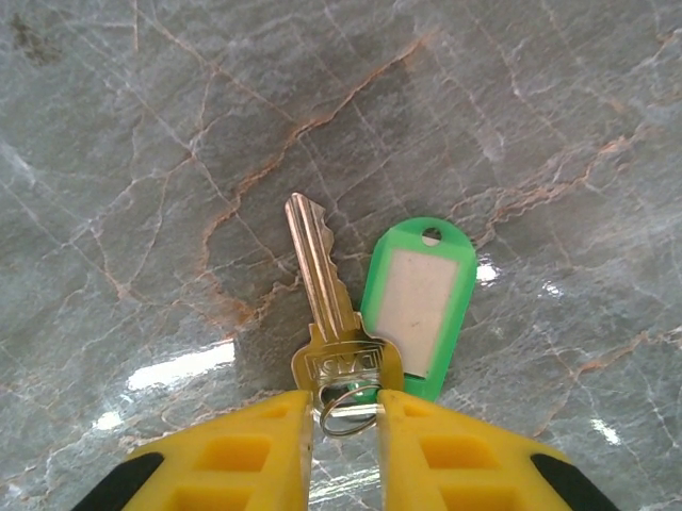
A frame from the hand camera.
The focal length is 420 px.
* **the green-tagged key located at (320, 277) depth value (inches):** 3.5
* **distance camera to the spot at pixel (117, 160) (inches):** 3.2
* **camera range to the spot at pixel (259, 260) (inches):** 3.5
